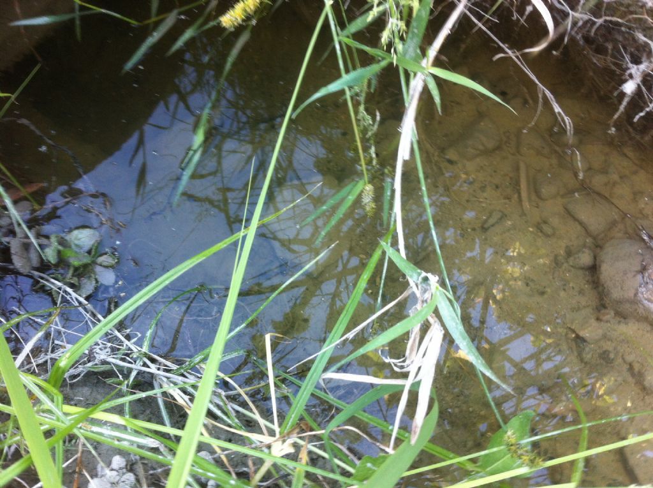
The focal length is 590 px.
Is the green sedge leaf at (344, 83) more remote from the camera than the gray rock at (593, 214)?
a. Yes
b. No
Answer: b
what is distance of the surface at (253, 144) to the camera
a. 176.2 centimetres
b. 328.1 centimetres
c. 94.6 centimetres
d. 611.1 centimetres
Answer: c
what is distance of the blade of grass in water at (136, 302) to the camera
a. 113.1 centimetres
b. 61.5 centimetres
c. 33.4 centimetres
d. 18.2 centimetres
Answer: b
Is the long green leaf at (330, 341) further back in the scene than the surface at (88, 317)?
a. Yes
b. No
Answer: b
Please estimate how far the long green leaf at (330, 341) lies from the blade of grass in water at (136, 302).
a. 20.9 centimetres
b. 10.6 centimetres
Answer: a
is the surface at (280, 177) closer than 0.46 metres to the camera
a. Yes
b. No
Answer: b
